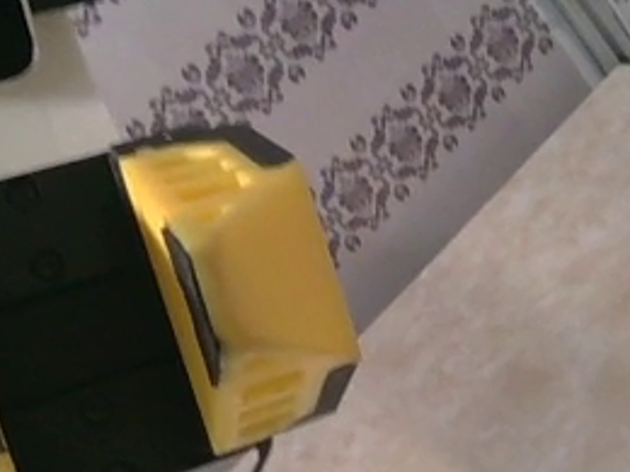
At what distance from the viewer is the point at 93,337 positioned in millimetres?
195

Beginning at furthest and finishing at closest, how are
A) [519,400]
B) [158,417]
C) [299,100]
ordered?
[299,100]
[519,400]
[158,417]

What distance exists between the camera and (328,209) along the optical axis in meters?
0.80

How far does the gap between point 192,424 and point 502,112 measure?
67.9 centimetres

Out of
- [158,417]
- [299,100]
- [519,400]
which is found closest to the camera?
[158,417]

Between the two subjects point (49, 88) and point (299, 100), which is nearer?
point (49, 88)

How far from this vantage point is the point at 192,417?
7.76 inches

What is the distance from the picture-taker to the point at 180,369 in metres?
0.20

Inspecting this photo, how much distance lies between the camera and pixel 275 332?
0.430 ft

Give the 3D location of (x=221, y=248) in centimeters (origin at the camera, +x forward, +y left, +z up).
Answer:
(12.7, 1.2, -0.2)

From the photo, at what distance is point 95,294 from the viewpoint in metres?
0.20

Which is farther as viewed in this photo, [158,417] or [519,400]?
[519,400]

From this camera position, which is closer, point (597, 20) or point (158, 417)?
point (158, 417)

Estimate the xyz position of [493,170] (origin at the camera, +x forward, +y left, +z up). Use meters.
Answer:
(0.826, -0.154, 0.055)

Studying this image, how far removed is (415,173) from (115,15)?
10.64 inches

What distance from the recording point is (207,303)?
0.12 m

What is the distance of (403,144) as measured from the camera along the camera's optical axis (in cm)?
81.1

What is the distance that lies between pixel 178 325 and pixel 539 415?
39.2 centimetres

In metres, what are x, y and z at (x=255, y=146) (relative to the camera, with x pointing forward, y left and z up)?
(0.170, 0.010, 0.015)

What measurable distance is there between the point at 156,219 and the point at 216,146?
28 millimetres

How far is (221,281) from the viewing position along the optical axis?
12.5cm

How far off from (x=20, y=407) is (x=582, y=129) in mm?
636

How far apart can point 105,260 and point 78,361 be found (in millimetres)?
21
